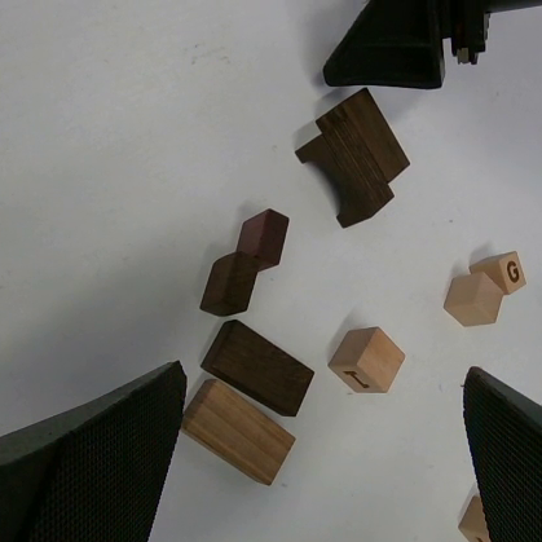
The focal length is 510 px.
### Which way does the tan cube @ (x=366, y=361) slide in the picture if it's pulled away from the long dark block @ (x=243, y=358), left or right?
right

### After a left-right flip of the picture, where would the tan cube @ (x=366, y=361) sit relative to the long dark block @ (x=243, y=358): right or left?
left

